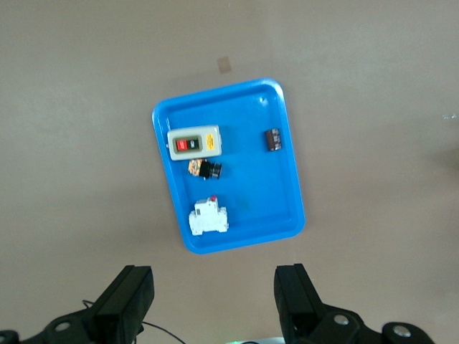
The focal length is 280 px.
Query: Give your best guess for how wide the blue tray is. A rough figure will do.
Result: About 10 in across.
